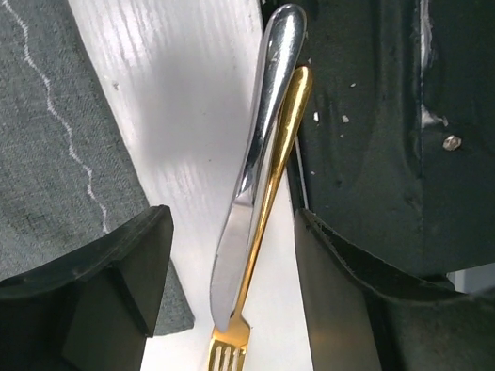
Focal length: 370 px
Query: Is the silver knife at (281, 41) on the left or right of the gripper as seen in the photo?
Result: right
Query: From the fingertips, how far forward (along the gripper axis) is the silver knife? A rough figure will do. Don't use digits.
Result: sixty-five millimetres
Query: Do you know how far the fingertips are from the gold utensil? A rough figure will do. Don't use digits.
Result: one hundred twenty-four millimetres
